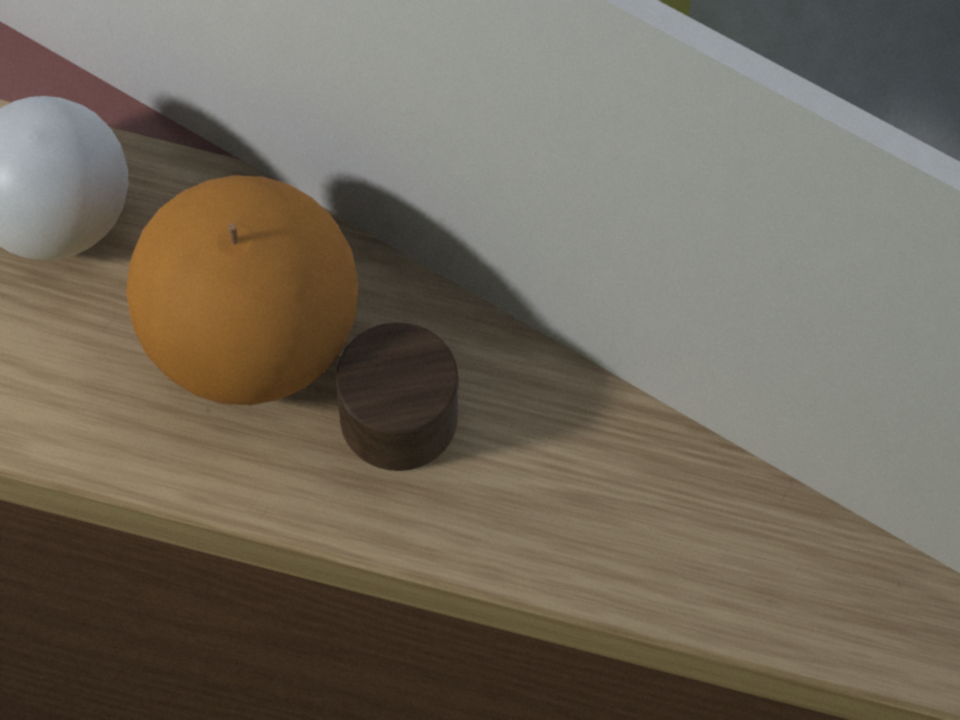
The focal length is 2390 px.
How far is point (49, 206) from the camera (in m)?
0.806
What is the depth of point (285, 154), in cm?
84.1
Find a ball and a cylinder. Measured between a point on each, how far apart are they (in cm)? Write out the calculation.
Ball: at (57, 178), depth ≈ 80.4 cm
Cylinder: at (397, 396), depth ≈ 79.2 cm
Gap in the image plane ≈ 13.6 cm
Depth gap = 80.4 − 79.2 = 1.2 cm
Total distance = √(gap in the image plane² + depth gap²) = √(13.6² + 1.2²) = 13.7 cm
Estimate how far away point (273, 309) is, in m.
0.771
